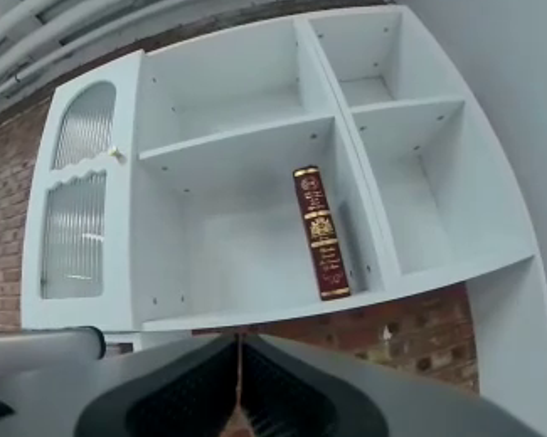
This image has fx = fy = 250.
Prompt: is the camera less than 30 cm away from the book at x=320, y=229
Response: no

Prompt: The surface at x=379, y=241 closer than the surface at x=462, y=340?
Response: yes

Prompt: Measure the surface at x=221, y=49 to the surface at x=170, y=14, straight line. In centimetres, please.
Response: Around 83.9 cm, point to point.

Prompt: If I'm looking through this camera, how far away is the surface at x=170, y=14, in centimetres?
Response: 101.1 cm from the camera.

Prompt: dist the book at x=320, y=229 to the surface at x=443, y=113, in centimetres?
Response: Looks like 37.4 cm.

